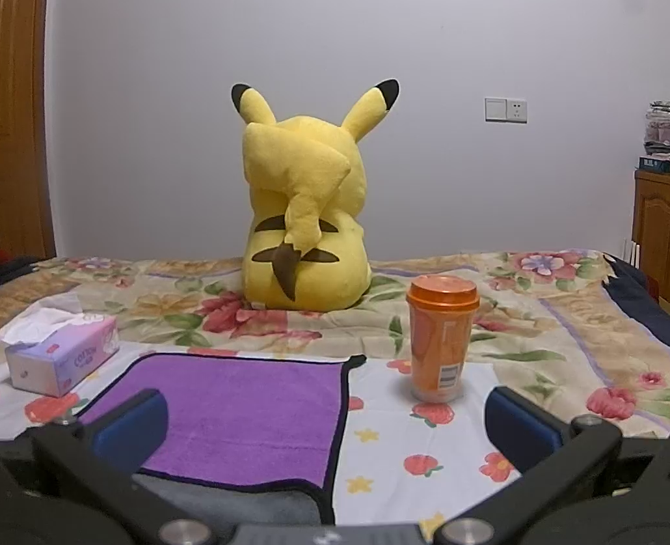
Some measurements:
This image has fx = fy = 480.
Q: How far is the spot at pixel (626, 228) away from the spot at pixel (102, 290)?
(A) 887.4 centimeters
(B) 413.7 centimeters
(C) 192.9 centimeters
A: C
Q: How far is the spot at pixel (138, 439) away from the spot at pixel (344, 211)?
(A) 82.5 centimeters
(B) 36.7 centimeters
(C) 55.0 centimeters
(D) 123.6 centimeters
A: A
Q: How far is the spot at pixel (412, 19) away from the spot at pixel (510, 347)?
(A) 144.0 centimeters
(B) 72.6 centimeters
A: A
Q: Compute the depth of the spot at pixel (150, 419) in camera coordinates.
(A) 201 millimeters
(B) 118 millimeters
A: B
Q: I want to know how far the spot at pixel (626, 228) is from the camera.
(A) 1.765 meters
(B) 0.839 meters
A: A
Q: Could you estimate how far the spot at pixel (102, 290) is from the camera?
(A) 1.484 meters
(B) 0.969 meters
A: B
